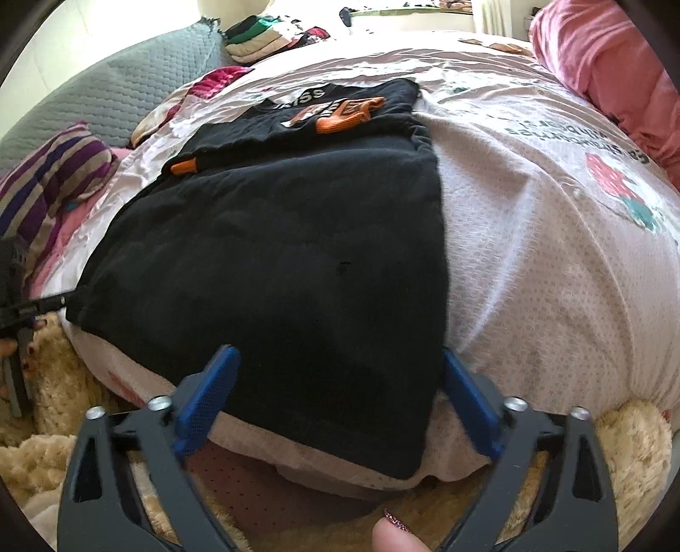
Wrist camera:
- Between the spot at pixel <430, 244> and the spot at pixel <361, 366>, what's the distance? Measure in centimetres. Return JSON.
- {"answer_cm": 6.7}
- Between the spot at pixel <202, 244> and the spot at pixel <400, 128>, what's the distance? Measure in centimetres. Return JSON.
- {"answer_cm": 20.3}
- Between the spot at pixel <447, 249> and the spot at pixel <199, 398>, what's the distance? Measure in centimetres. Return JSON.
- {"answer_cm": 13.3}
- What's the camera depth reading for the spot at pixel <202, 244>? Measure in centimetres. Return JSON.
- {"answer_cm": 18.3}
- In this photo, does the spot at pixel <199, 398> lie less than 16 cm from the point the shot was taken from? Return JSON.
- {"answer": true}
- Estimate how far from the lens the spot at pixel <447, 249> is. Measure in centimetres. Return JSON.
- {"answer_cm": 13.1}
